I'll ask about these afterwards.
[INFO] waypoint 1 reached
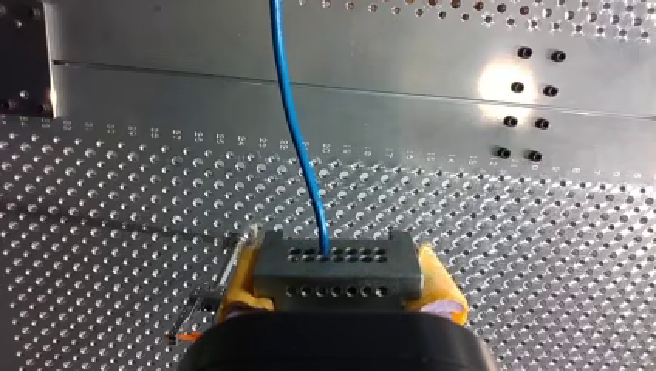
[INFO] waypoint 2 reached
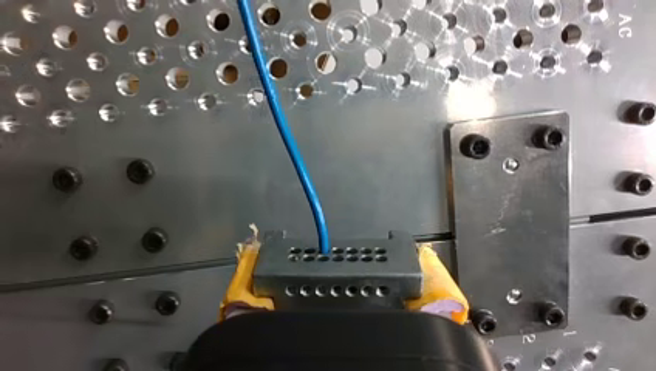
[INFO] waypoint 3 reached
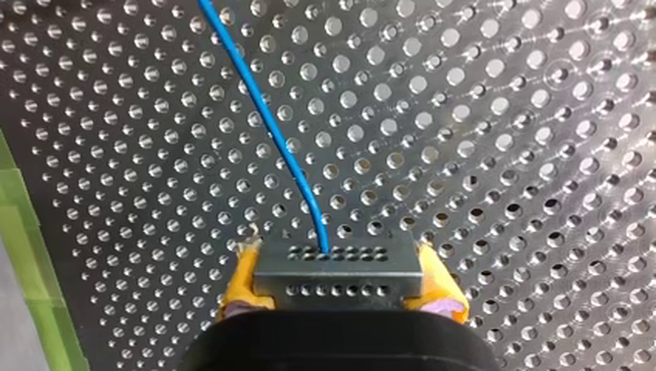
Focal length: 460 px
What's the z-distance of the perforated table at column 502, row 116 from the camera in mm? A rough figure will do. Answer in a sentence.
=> The camera is 252 millimetres from the perforated table at column 502, row 116.
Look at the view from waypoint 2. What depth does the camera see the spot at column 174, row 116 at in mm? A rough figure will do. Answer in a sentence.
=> That's 191 millimetres.
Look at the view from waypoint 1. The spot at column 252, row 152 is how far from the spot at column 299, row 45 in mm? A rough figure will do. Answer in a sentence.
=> I get 106 millimetres.
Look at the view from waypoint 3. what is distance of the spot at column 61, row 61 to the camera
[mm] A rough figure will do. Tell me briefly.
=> 306 millimetres, roughly.
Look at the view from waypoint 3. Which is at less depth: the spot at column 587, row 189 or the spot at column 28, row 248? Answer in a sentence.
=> Pretty sure it's the spot at column 587, row 189.
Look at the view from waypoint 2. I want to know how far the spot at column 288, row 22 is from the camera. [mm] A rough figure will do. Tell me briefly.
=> 184 millimetres, roughly.
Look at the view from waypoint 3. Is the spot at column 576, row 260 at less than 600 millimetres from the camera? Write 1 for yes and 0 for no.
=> 1
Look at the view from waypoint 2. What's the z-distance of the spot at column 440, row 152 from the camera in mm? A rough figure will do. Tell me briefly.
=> About 199 millimetres.
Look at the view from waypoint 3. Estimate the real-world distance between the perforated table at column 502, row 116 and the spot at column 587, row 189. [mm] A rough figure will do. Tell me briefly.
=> Best guess: 61 millimetres.
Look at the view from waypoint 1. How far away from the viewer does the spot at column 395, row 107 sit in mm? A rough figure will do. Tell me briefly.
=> 428 millimetres, roughly.
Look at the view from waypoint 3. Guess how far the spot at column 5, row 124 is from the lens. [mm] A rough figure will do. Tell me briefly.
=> 332 millimetres.
